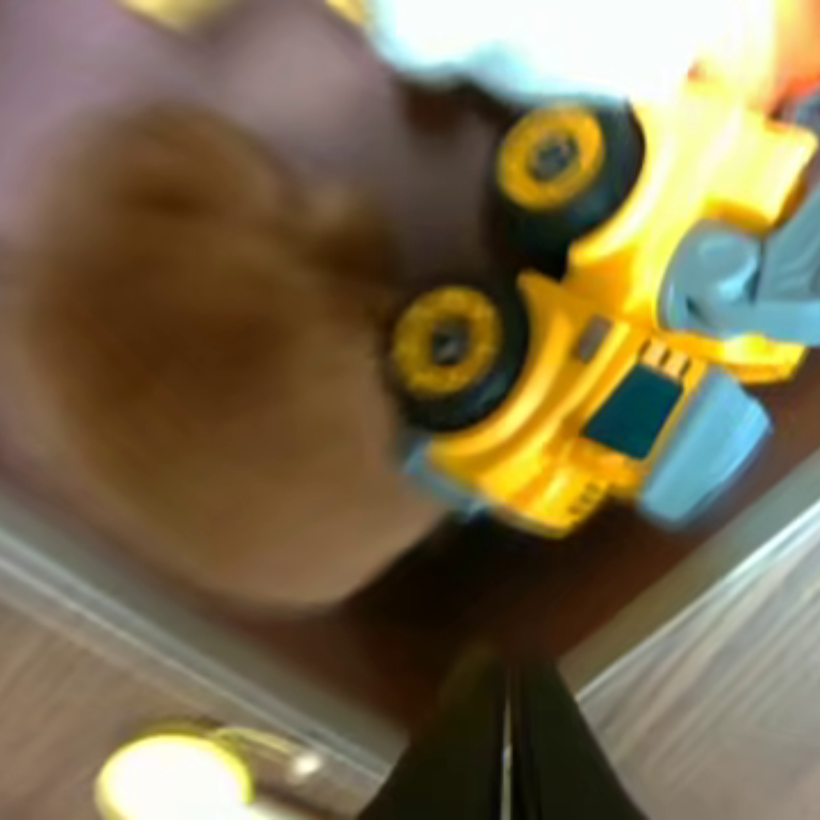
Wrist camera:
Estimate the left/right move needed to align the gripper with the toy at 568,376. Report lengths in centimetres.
right 1.2
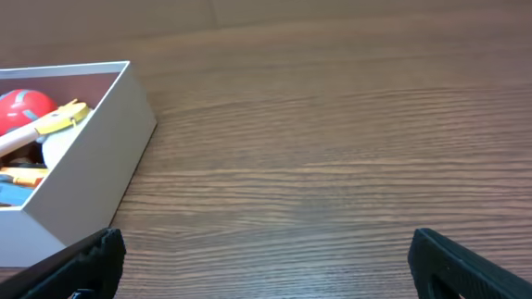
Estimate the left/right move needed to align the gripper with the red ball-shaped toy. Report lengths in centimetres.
left 23.8
